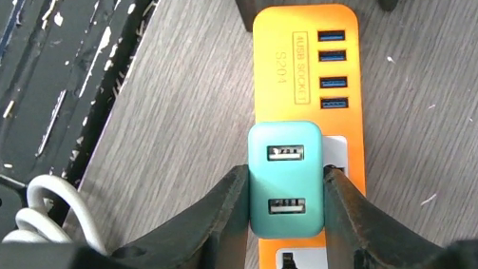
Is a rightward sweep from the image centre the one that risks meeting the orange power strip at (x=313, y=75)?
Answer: Yes
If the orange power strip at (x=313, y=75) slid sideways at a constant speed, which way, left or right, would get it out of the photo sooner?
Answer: Right
